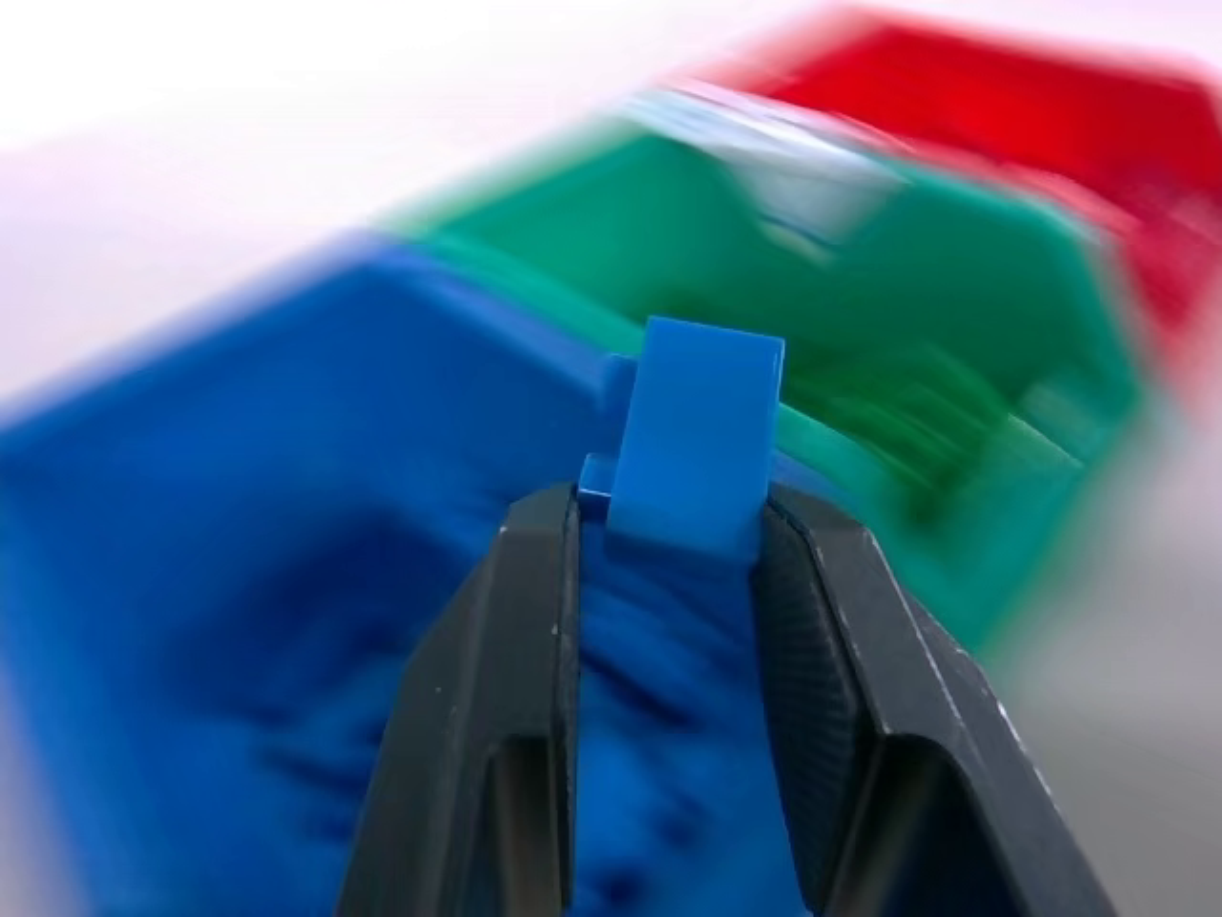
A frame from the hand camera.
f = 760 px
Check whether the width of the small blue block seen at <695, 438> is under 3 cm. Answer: yes
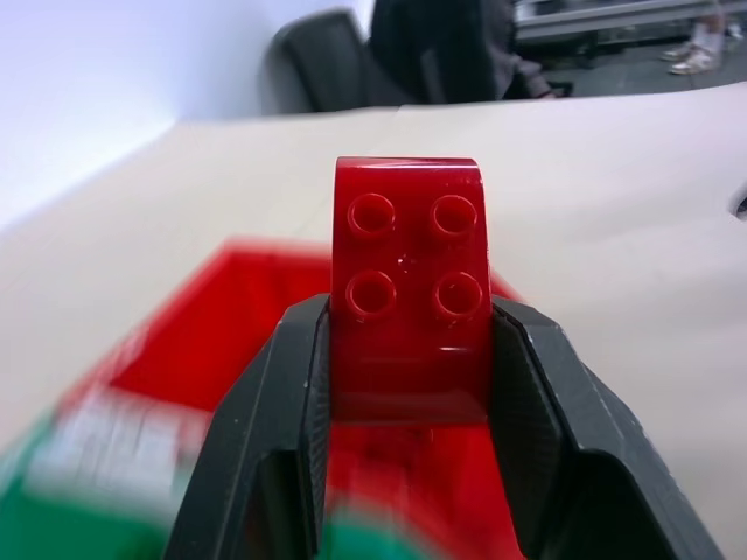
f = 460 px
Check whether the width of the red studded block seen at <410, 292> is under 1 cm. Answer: no
